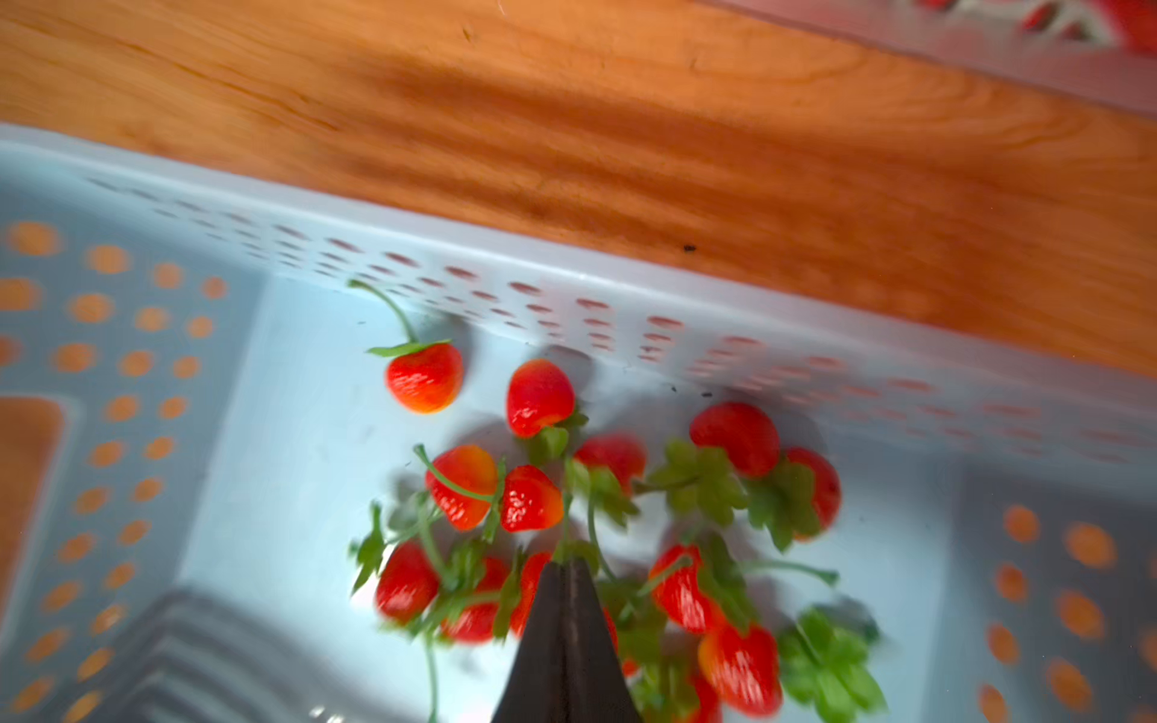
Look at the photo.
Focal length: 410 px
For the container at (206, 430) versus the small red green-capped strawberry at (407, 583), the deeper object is the container.
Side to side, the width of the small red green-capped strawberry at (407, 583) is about 0.02 metres.
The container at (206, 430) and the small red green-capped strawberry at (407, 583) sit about 0.11 metres from each other.
